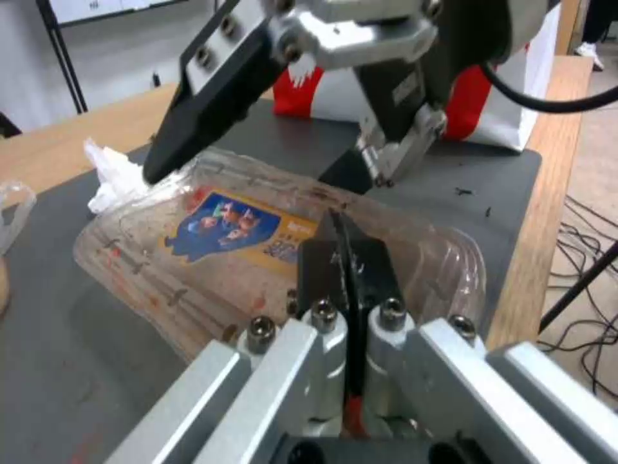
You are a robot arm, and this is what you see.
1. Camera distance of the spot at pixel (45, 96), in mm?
I'd estimate 2206 mm.
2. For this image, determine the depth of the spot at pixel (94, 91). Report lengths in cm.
About 241 cm.
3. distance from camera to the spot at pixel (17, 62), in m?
Somewhere near 2.06 m.
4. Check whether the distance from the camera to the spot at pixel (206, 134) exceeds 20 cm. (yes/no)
No
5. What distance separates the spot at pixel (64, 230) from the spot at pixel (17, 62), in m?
My estimate is 2.63 m.
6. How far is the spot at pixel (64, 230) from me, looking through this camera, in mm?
It's roughly 265 mm from the lens.
